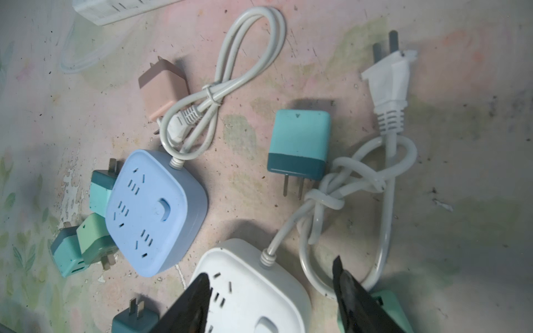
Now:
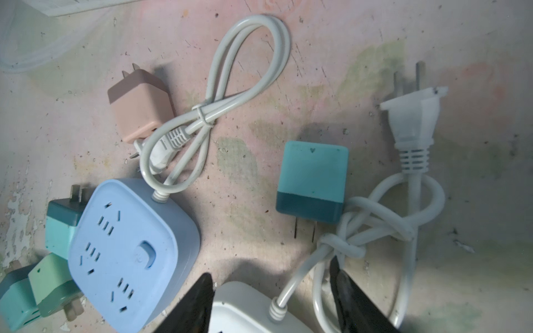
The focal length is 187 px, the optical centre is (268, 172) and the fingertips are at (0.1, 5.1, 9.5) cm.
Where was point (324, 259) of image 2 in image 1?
[308, 212]
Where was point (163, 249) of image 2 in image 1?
[176, 204]
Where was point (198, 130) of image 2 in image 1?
[208, 107]
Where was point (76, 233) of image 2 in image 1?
[111, 194]
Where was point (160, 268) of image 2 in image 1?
[173, 220]
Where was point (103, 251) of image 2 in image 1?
[131, 207]
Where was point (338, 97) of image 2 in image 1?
[326, 73]
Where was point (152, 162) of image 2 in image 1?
[170, 134]
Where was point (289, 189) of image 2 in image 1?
[278, 150]
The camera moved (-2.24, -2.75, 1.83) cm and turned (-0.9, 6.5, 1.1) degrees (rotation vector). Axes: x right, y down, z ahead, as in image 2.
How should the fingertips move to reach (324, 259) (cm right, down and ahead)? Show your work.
Same point in image 1: (308, 212)
Lens distortion: small
Corrected for the turn = (308, 212) rotated by (0.9, -6.5, -1.1) degrees = (287, 208)
Shift in y = 208 - 259 = -51 px
Pixels from centre = 208 - 172 = 36 px
Depth = (focal length × move down - pixels from centre × move ahead) / shift = (187 × (-2.75) - 36 × 1.83) / (-51) = (-514.25 - 65.88) / (-51) = -580.13 / (-51) = 11.4 cm
Right of the camera ≈ 3.3 cm
Down from the camera ≈ 4.9 cm
Offset = (right, down, depth) - fingertips = (3.3, 4.9, 11.4) - (0.1, 5.1, 9.5) = (3.2, -0.2, 1.9) cm
Is that point where the fingertips would close? no
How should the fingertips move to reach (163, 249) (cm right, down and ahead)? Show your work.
Same point in image 1: (176, 204)
Lens distortion: small
Corrected for the turn = (176, 204) rotated by (0.9, -6.5, -1.1) degrees = (149, 205)
Shift in y = 205 - 249 = -44 px
Pixels from centre = 205 - 172 = 33 px
Depth = (focal length × move down - pixels from centre × move ahead) / shift = (187 × (-2.75) - 33 × 1.83) / (-44) = (-514.25 - 60.39) / (-44) = -574.64 / (-44) = 13.1 cm
Right of the camera ≈ -7.4 cm
Down from the camera ≈ 5.0 cm
Offset = (right, down, depth) - fingertips = (-7.4, 5.0, 13.1) - (0.1, 5.1, 9.5) = (-7.5, -0.1, 3.6) cm
Is that point where the fingertips would close? no
